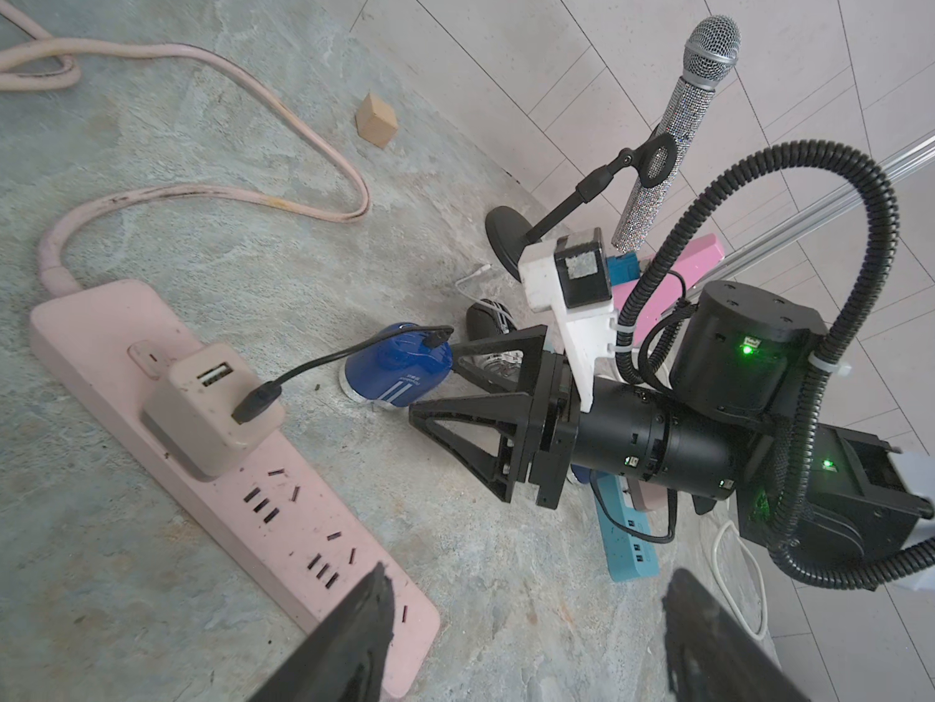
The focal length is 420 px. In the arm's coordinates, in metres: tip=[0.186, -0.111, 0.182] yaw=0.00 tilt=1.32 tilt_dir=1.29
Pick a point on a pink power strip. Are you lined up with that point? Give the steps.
Pink power strip: pixel (270, 513)
Spot straight below the gripper: (247, 662)
Offset right in the picture ≈ -0.015 m, ignoring height (the point only appears right of the landing spot because of the viewpoint)
Offset up in the picture ≈ 0.057 m
Picture right, in the arm's axes = (cos(yaw), sin(yaw)) = (cos(0.00), sin(0.00)) = (1.000, 0.000)
Picture up, in the arm's axes = (-sin(yaw), cos(yaw)) = (0.000, 1.000)
Move = offset right × picture right + offset up × picture up = -0.015 × (1.000, 0.000) + 0.057 × (0.000, 1.000) = (-0.015, 0.057) m
New position = tip + move = (0.186, -0.111) + (-0.015, 0.057) = (0.171, -0.054) m
Length of the move = √((-0.015)² + 0.057²) = 0.059 m
Lined up (within 0.02 m)? 0.059 ≥ 0.02, so no
